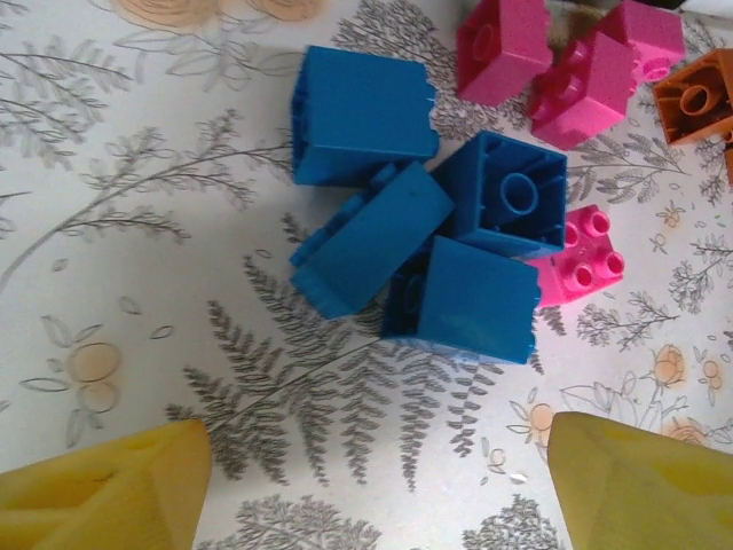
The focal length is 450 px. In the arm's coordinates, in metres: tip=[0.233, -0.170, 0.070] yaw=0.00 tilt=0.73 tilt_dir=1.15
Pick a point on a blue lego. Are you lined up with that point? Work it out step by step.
Blue lego: pixel (360, 108)
Where the gripper would land if lowered vertically: (319, 413)
Offset right in the picture ≈ 0.003 m
Offset up in the picture ≈ 0.089 m
Picture right, in the arm's axes = (cos(yaw), sin(yaw)) = (cos(0.00), sin(0.00)) = (1.000, 0.000)
Picture up, in the arm's axes = (-sin(yaw), cos(yaw)) = (0.000, 1.000)
Move = offset right * picture right + offset up * picture up = 0.003 * (1.000, 0.000) + 0.089 * (0.000, 1.000) = (0.003, 0.089) m
New position = tip + move = (0.233, -0.170) + (0.003, 0.089) = (0.236, -0.081) m
Length of the move = sqrt(0.003^2 + 0.089^2) = 0.089 m
Lined up (within 0.02 m)? 0.089 >= 0.02, so no
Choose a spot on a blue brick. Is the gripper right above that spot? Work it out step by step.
Blue brick: pixel (349, 258)
Where the gripper would land if lowered vertically: (319, 413)
Offset right in the picture ≈ 0.000 m
Offset up in the picture ≈ 0.044 m
Picture right, in the arm's axes = (cos(yaw), sin(yaw)) = (cos(0.00), sin(0.00)) = (1.000, 0.000)
Picture up, in the arm's axes = (-sin(yaw), cos(yaw)) = (0.000, 1.000)
Move = offset right * picture right + offset up * picture up = 0.000 * (1.000, 0.000) + 0.044 * (0.000, 1.000) = (0.000, 0.044) m
New position = tip + move = (0.233, -0.170) + (0.000, 0.044) = (0.233, -0.126) m
Length of the move = sqrt(0.000^2 + 0.044^2) = 0.044 m
Lined up (within 0.02 m)? 0.044 >= 0.02, so no
